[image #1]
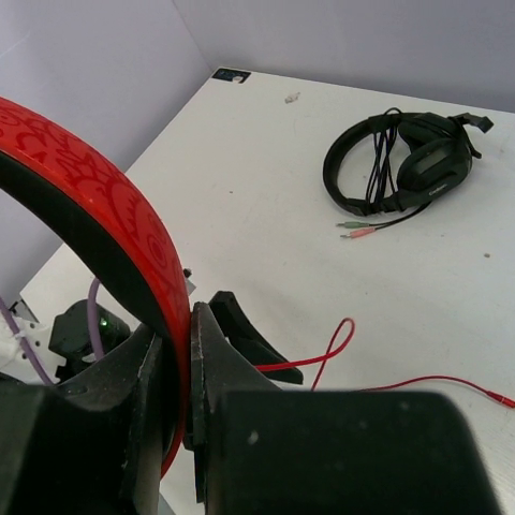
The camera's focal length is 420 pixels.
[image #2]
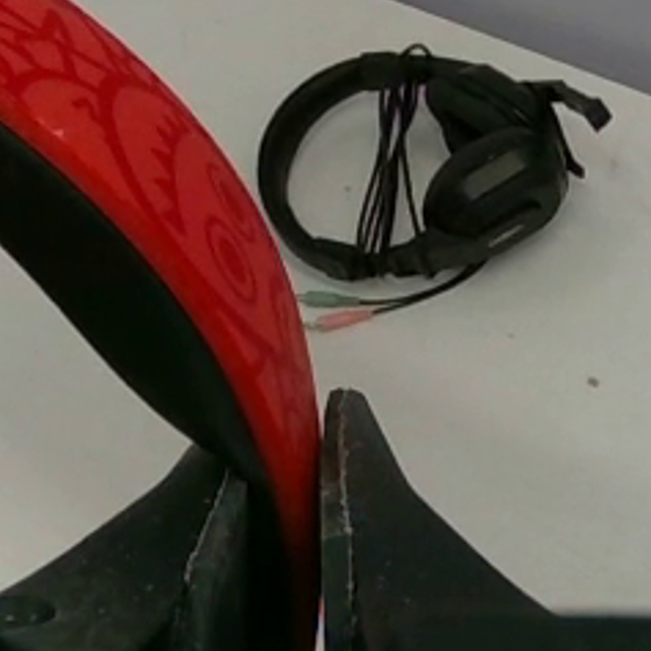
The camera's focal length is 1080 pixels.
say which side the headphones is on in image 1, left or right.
right
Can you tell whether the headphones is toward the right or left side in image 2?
right
